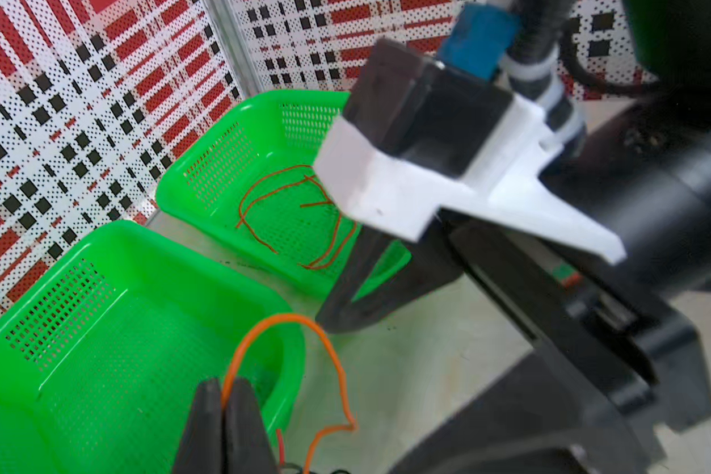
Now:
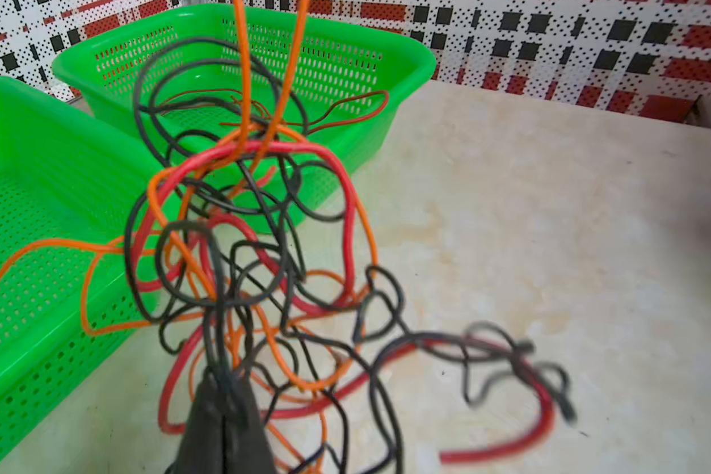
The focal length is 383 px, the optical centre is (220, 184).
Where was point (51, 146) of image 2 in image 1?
[174, 275]
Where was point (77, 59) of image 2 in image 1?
[175, 187]
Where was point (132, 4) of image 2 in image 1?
[195, 99]
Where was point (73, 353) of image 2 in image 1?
hidden
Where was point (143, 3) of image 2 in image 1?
[204, 94]
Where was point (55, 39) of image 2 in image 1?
[144, 155]
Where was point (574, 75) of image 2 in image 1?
hidden
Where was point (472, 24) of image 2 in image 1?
hidden
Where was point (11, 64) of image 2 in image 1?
[117, 189]
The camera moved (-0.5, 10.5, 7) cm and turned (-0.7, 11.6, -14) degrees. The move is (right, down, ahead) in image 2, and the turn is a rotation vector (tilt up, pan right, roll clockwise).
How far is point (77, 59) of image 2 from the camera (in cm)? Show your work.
In image 1: (175, 187)
Lens distortion: small, but non-square pixels can throw off triangulation
Depth ≈ 46.6 cm
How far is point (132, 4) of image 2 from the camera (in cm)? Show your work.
In image 1: (195, 99)
Lens distortion: small, but non-square pixels can throw off triangulation
Depth ≈ 69.7 cm
